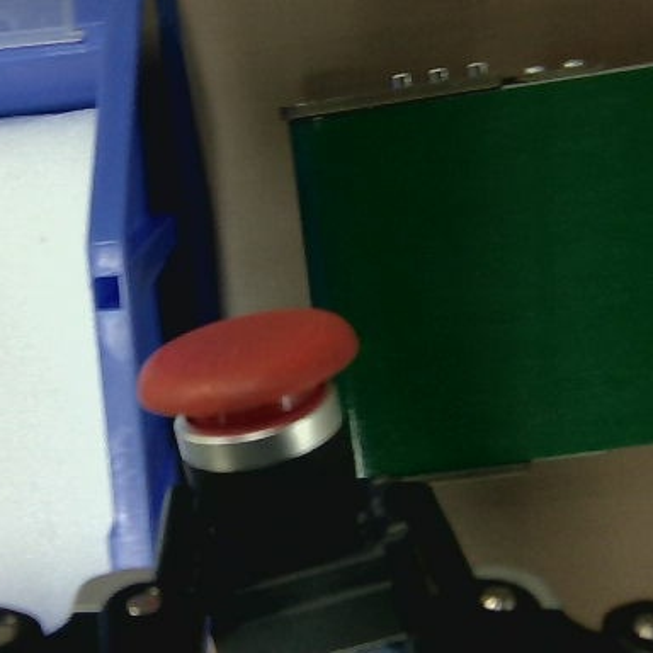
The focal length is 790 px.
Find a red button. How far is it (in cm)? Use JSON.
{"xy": [238, 371], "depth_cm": 14.7}
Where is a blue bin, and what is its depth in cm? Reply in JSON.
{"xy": [28, 48], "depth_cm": 30.8}
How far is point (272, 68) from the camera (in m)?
0.356
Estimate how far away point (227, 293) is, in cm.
37.7
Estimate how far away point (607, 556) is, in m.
0.402
